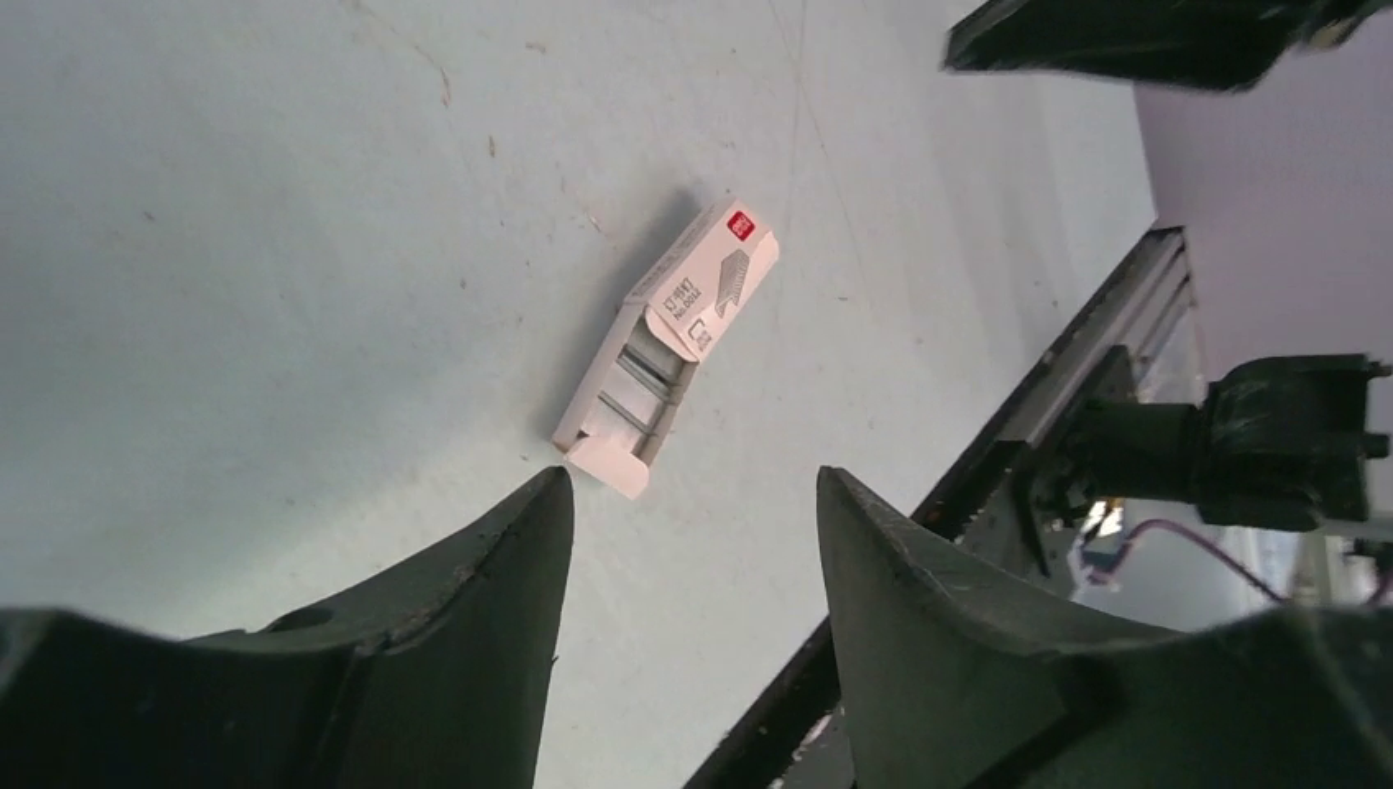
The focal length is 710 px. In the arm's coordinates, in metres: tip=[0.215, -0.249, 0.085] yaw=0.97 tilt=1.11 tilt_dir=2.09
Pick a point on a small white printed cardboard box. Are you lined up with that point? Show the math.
Small white printed cardboard box: at (684, 303)
Going straight down, the gripper lands at: (516, 469)
Error right in the image ≈ 0.047 m
Error up in the image ≈ 0.052 m
Image right, in the arm's axes = (cos(yaw), sin(yaw)) = (cos(0.97), sin(0.97)) = (0.565, 0.825)
Image up, in the arm's axes = (-sin(yaw), cos(yaw)) = (-0.825, 0.565)
Move = error right × image right + error up × image up = 0.047 × (0.565, 0.825) + 0.052 × (-0.825, 0.565) = (-0.016, 0.068) m
Goal = tip + move = (0.215, -0.249) + (-0.016, 0.068) = (0.199, -0.181) m
Distance to move = √((-0.016)² + 0.068²) = 0.070 m
Lined up (within 0.02 m)? 0.070 ≥ 0.02, so no
